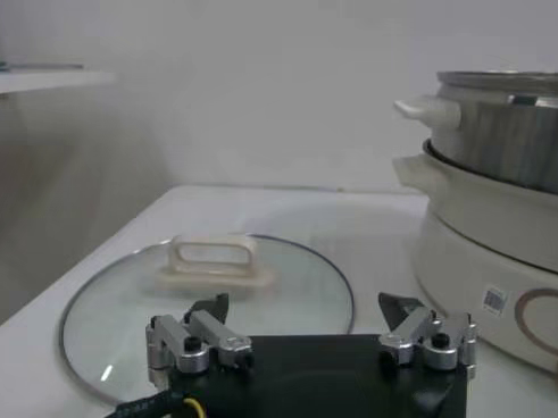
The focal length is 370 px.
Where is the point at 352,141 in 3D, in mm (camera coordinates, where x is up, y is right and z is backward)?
(121, 133, -668)

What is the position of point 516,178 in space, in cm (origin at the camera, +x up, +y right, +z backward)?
(2.2, 17.3, -26.7)

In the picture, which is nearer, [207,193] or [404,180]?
[404,180]

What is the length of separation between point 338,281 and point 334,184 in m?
0.316

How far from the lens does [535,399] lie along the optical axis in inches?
10.62

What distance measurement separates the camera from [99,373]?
291 millimetres

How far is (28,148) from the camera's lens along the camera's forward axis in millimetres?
748

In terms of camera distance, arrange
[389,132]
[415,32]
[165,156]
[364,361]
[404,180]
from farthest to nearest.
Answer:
1. [165,156]
2. [389,132]
3. [415,32]
4. [404,180]
5. [364,361]

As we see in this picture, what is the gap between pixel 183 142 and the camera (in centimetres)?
70.8

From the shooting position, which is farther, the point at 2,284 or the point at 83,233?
the point at 2,284

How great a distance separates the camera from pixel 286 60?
631 millimetres

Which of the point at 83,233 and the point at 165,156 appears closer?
the point at 165,156

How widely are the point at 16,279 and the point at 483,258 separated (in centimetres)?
98.0

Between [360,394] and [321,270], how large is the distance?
29.9 cm

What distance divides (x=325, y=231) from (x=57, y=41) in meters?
0.580

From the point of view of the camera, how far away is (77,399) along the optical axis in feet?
0.885

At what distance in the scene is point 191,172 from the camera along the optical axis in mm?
728

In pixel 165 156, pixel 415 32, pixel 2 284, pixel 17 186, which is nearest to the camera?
pixel 415 32

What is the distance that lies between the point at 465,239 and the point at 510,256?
4.0 centimetres

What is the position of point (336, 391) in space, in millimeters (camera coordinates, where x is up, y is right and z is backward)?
(-68, 22, -137)

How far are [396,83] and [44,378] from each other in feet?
2.001

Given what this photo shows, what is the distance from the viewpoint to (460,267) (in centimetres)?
32.4

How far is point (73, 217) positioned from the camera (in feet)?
2.610
